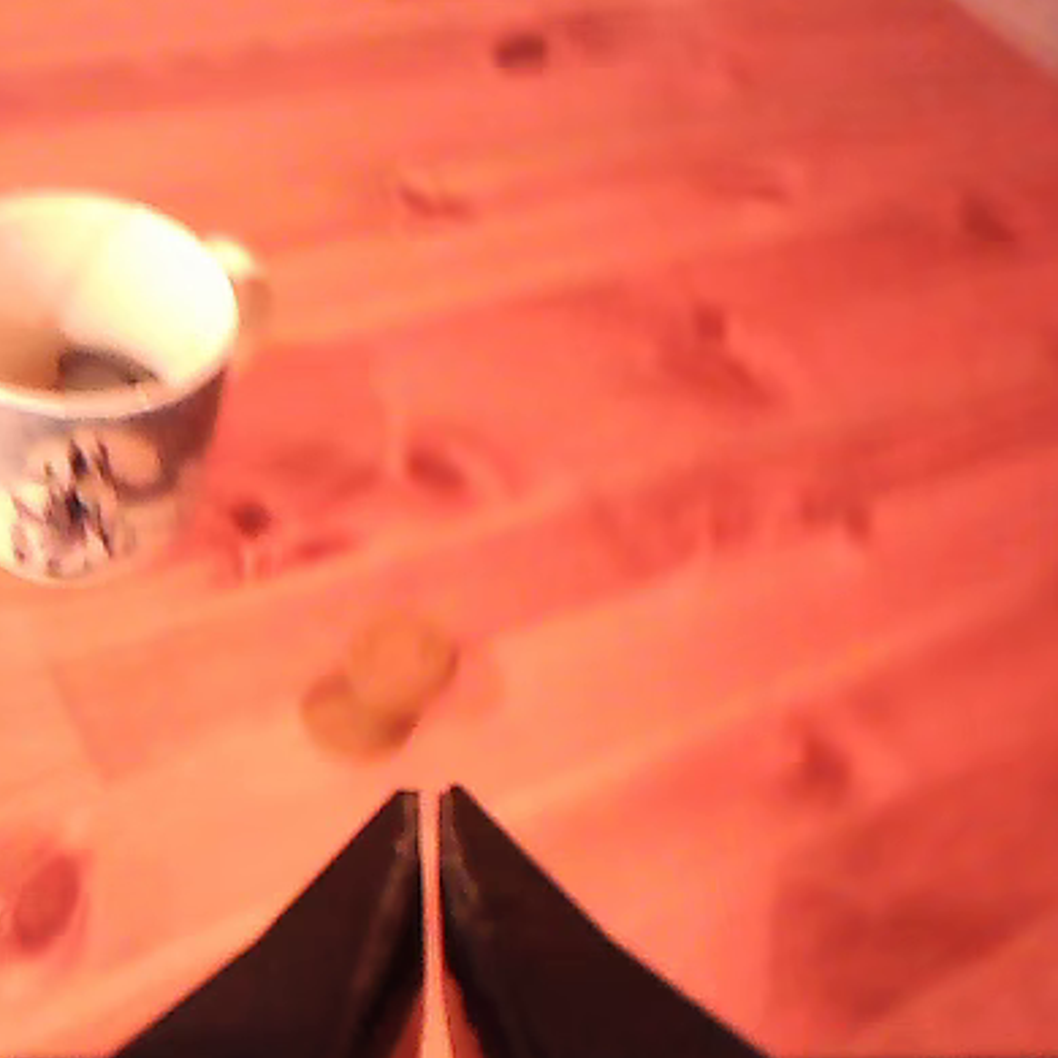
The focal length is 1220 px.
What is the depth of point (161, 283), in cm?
35.0
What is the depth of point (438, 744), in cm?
34.6
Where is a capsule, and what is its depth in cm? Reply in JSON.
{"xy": [386, 674], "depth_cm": 31.9}
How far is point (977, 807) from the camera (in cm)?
36.4
